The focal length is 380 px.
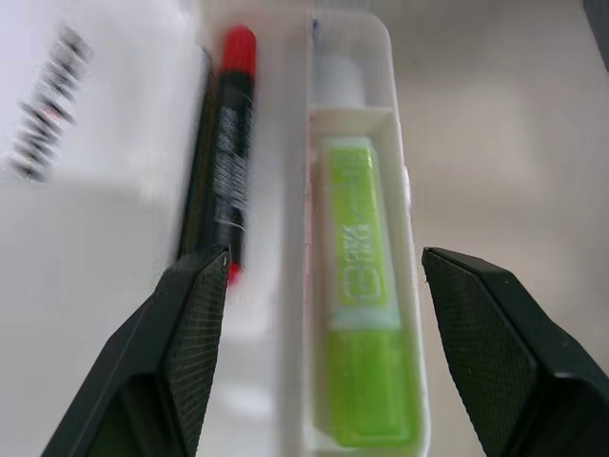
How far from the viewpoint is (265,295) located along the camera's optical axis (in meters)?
0.146

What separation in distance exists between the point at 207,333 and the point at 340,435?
0.068 meters

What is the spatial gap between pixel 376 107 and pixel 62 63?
0.124 m

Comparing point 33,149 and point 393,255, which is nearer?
point 33,149

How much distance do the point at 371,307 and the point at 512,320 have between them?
0.068 m

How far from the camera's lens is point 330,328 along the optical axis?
0.432ft

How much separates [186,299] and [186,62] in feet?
0.434

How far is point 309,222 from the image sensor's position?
15.2 centimetres

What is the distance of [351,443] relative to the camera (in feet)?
0.385

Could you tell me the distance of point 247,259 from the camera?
5.86 inches

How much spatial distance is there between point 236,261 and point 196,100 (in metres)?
0.078

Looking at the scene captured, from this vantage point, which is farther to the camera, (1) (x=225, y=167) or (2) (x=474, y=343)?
(1) (x=225, y=167)

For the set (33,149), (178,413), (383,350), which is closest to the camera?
(178,413)

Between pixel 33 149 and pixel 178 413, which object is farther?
pixel 33 149

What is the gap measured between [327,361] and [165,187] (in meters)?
0.088

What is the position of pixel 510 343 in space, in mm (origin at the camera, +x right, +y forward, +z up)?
(35, 63, -19)

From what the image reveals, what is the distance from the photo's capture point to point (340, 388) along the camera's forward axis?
0.124m

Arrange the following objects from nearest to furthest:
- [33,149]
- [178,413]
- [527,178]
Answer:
[178,413], [33,149], [527,178]

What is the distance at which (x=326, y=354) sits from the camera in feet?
0.429

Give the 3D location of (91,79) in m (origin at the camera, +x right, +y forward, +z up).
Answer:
(-0.068, 0.120, 0.048)

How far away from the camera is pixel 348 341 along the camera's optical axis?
128mm

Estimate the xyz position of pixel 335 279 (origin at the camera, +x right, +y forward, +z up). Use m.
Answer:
(0.011, 0.136, -0.018)

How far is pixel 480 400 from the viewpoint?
7.4 centimetres
